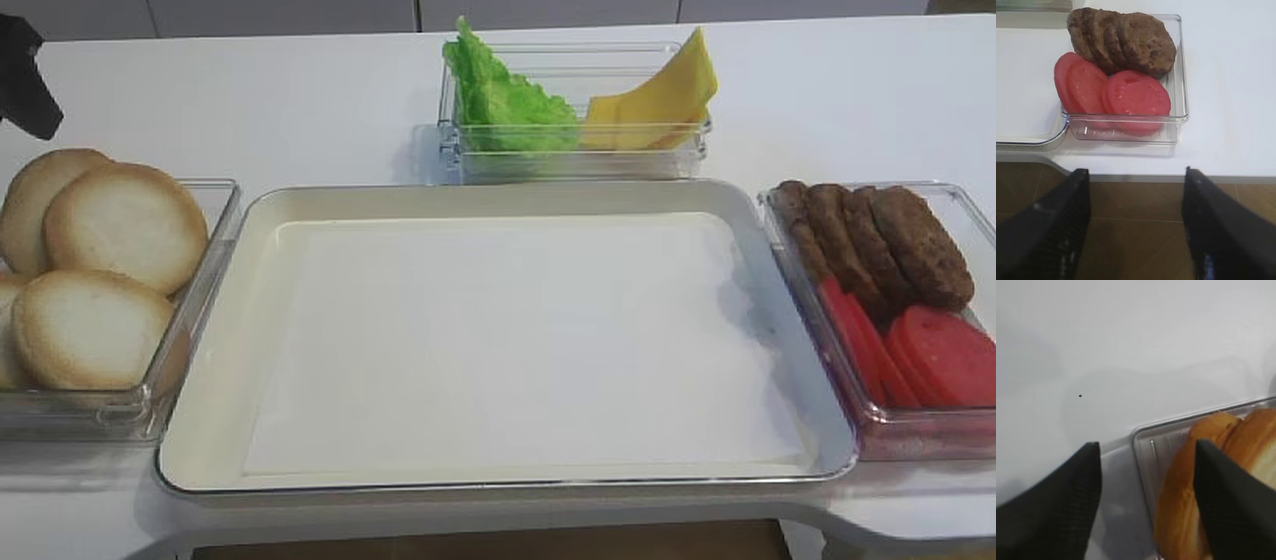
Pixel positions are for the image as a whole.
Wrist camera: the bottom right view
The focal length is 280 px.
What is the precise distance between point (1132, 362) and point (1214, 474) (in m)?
0.143

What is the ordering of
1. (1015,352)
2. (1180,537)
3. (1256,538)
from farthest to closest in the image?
(1015,352), (1180,537), (1256,538)

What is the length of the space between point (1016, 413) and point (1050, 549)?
174 millimetres

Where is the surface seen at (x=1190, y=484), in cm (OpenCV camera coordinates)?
(3.0, 3.5, 15.6)

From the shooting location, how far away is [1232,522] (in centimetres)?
7.8

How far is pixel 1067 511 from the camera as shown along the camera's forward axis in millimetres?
76

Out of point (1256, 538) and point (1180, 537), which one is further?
point (1180, 537)

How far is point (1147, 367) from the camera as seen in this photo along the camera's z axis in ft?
0.720

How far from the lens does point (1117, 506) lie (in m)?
0.222

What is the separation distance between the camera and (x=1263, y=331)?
0.723 feet

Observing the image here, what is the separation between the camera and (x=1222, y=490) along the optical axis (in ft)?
0.284

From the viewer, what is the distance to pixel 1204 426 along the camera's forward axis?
0.552 ft

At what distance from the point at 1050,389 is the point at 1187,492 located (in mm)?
128

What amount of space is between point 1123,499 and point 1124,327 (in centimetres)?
13.2

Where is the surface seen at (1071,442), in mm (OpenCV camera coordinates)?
(-49, 17, 220)

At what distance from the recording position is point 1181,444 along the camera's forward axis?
0.222 meters

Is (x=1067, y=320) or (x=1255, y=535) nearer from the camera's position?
(x=1255, y=535)
